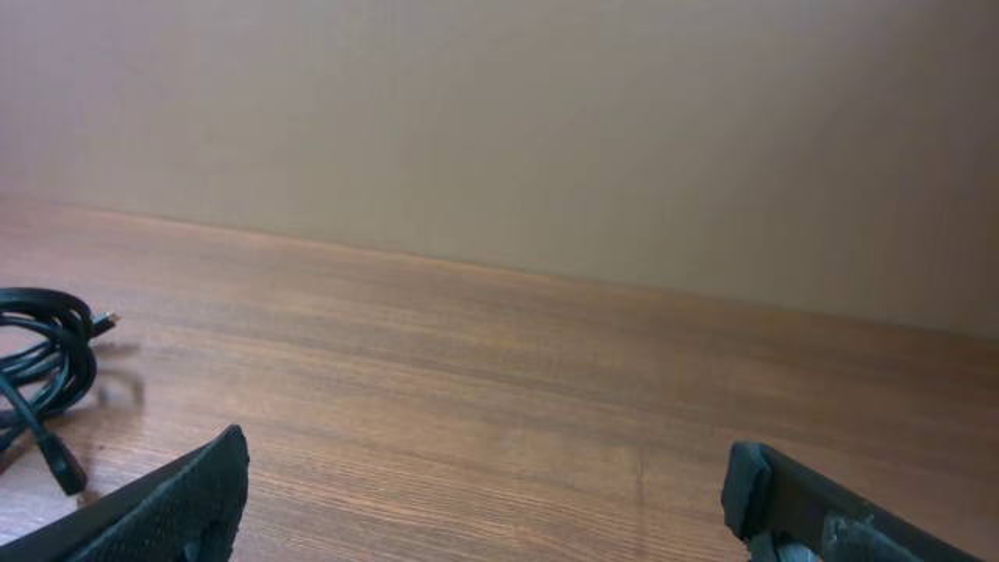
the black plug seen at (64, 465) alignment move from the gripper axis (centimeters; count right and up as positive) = (-24.4, -14.2)
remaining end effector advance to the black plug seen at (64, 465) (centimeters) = 14.0
